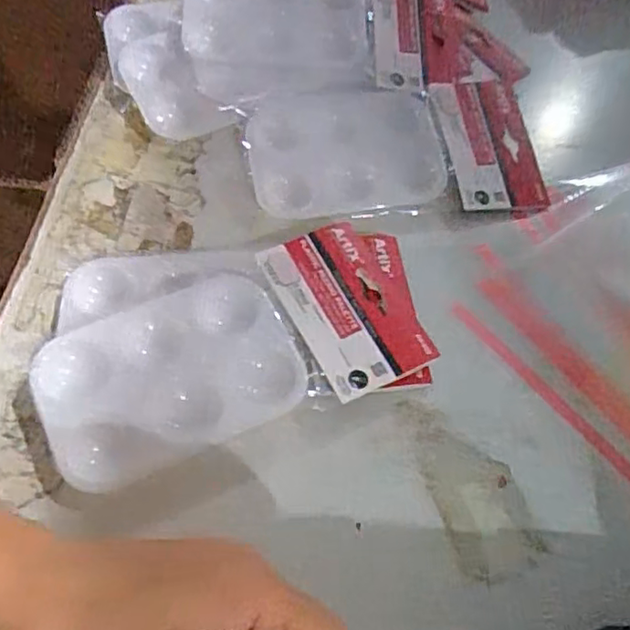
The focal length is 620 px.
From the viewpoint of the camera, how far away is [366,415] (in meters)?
0.321

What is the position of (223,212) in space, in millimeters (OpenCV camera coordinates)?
(-58, -65, 398)

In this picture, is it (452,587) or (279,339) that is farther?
(279,339)

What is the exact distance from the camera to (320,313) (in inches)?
13.35

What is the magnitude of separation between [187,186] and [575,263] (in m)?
0.254

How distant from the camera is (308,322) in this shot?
13.19 inches

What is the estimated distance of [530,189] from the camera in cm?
40.9

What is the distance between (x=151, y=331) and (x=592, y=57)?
47.8cm

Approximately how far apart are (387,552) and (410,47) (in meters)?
0.326

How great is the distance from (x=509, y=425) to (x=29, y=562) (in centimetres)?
23.4

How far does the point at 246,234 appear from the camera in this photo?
39.1cm

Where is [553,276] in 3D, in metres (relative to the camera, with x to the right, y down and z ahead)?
(0.150, -0.024, 0.390)

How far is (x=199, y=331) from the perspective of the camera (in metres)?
0.324

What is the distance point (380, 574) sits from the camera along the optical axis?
288 millimetres

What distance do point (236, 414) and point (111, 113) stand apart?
0.255 m

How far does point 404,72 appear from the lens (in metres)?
0.425

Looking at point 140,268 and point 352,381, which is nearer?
point 352,381

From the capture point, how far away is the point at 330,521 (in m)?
0.299

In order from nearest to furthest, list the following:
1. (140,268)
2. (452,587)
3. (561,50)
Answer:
(452,587) → (140,268) → (561,50)

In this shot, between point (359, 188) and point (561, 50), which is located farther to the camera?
point (561, 50)

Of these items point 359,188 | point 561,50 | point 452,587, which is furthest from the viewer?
point 561,50

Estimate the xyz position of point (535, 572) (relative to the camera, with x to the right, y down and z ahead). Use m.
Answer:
(0.103, 0.120, 0.287)

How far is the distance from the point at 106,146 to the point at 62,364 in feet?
0.588
